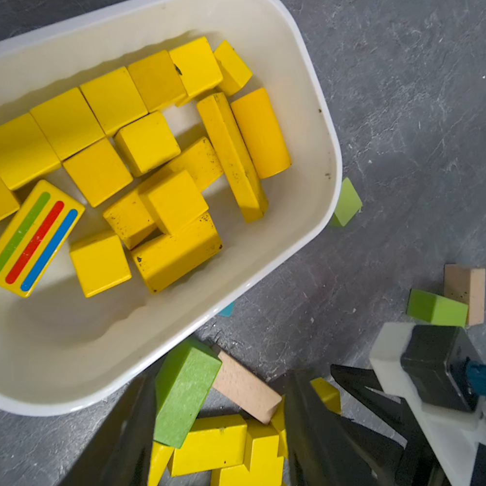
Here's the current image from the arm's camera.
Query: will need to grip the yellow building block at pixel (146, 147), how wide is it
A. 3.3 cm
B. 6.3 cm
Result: A
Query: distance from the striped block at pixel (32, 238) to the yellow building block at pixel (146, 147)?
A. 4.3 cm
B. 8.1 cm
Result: B
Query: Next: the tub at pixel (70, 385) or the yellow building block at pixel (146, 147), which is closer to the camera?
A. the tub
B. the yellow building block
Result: A
